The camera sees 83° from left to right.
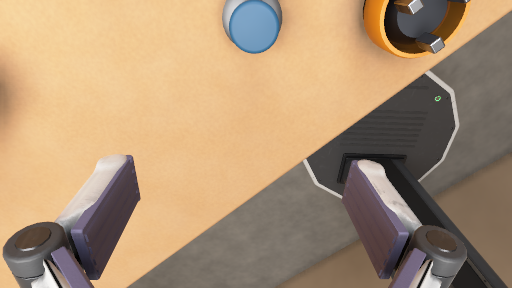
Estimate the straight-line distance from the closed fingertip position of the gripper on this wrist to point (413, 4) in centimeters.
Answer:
22.6

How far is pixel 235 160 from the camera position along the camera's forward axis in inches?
16.86

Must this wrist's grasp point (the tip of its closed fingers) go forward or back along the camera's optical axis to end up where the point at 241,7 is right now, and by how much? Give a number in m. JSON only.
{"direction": "forward", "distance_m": 0.127}

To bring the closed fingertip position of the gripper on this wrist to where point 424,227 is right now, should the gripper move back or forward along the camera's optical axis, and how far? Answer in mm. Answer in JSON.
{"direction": "back", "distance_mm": 40}

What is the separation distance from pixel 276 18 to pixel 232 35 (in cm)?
4.4

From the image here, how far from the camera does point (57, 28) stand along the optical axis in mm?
328

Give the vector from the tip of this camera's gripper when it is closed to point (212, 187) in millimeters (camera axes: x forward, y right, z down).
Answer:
(317, -62, 52)

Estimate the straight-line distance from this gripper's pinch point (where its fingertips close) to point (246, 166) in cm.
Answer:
30.0

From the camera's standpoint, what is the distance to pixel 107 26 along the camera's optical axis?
0.329 m

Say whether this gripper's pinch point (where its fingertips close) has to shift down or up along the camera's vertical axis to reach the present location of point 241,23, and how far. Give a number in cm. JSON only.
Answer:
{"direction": "up", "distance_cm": 12.7}

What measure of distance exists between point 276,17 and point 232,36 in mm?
44

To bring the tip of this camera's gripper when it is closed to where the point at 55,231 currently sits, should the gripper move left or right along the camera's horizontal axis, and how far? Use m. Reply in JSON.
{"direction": "left", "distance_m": 0.054}

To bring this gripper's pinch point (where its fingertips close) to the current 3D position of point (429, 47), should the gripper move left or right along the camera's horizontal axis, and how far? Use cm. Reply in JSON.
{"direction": "right", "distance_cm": 16.7}

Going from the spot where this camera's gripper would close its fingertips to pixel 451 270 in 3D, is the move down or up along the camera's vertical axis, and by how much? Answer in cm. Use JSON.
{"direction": "down", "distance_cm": 2.2}

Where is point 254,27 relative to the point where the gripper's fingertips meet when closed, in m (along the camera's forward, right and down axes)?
(0.136, 0.004, -0.125)

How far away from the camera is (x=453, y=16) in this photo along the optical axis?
294 millimetres

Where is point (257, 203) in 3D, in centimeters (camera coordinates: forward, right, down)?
(150.3, 0.8, 30.8)

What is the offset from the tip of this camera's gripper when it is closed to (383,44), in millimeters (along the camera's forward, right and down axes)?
(159, 135, -117)

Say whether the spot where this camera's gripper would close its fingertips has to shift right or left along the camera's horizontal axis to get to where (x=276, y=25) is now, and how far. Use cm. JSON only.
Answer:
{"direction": "right", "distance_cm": 2.5}

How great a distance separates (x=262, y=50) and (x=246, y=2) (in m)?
0.045
